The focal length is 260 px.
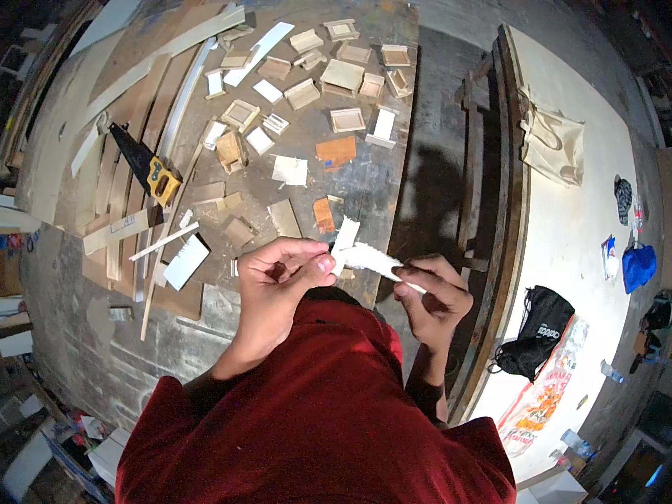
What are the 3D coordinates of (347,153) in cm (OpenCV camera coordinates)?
(3.1, -26.0, 65.7)

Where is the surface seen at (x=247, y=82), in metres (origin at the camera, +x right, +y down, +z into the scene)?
(-0.265, -0.519, 0.635)

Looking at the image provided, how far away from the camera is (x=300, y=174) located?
2.157 feet

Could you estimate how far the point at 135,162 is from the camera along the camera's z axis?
1.867ft

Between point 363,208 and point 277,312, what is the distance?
475mm

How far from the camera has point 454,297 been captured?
0.25 m

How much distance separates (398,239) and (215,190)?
1.03 m

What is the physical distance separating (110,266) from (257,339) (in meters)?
0.69

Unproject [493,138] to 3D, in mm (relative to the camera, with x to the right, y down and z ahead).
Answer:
(1068, -752, 1389)

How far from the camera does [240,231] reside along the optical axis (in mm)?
625

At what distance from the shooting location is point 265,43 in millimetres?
622

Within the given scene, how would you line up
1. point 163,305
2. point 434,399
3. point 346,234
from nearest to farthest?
1. point 346,234
2. point 434,399
3. point 163,305

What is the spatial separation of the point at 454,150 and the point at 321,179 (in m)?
1.08

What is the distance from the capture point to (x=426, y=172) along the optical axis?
4.423ft

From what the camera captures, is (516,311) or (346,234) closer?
(346,234)

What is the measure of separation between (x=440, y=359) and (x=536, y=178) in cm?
75.7

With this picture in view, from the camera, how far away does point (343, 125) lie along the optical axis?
640mm

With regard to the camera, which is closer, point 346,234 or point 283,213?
point 346,234

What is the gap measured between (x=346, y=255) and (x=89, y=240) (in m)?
0.84

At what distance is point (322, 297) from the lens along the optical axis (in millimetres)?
661

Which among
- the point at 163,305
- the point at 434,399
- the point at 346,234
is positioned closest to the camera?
the point at 346,234

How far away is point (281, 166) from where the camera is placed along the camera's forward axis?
0.66 meters

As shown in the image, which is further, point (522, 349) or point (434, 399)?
point (522, 349)
